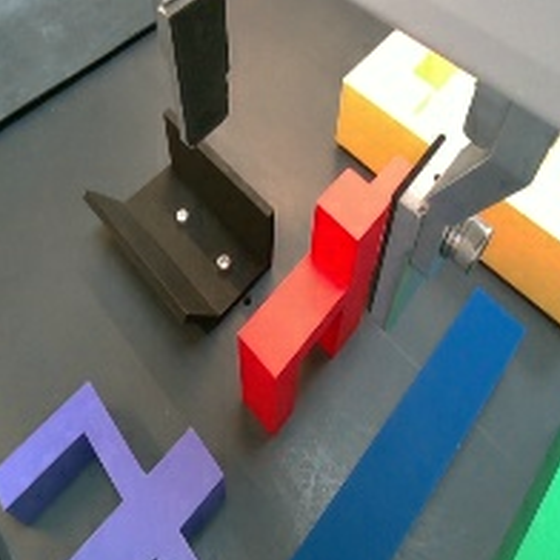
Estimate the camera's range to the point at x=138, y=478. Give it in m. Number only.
0.248
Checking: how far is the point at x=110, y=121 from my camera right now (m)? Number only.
0.425
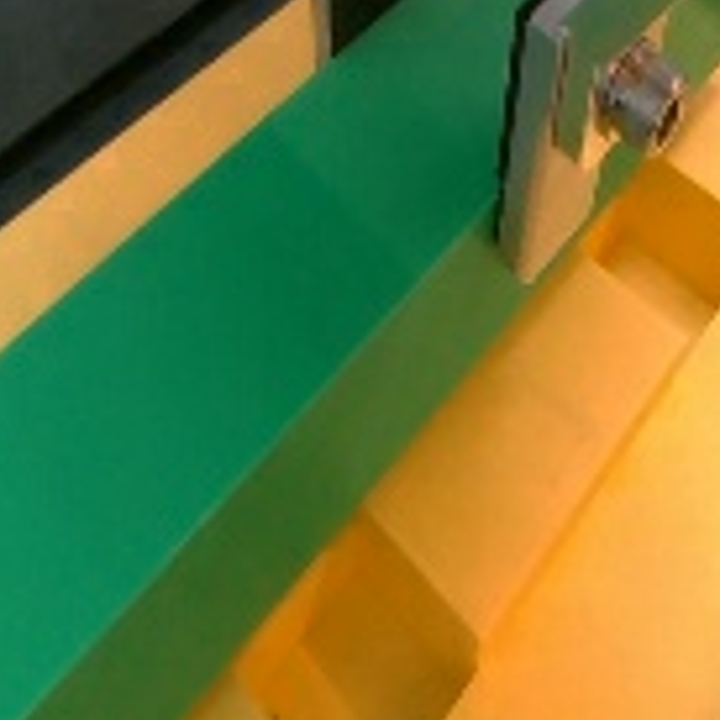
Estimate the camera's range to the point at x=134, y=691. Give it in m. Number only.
0.114
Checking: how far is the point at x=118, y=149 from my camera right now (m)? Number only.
0.206
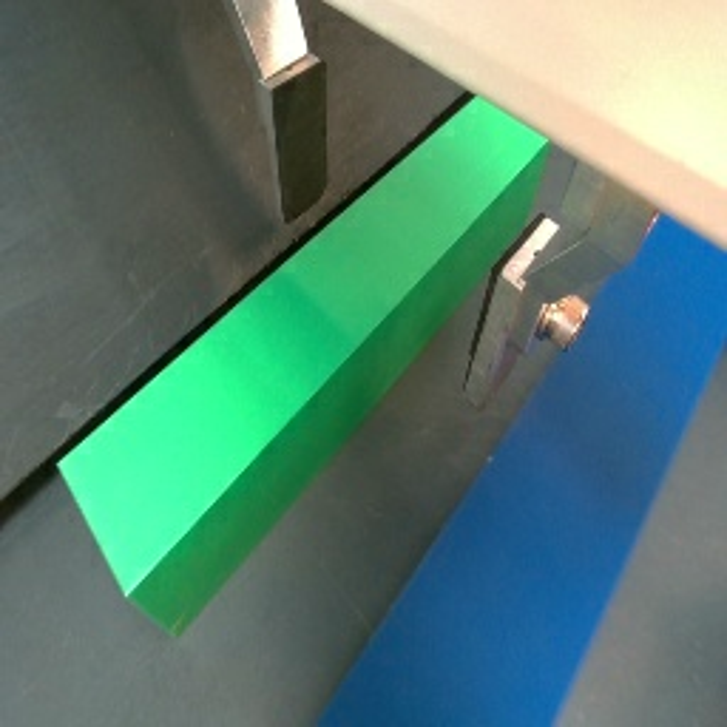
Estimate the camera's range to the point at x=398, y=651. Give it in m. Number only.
0.098
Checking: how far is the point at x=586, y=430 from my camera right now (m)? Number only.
0.124
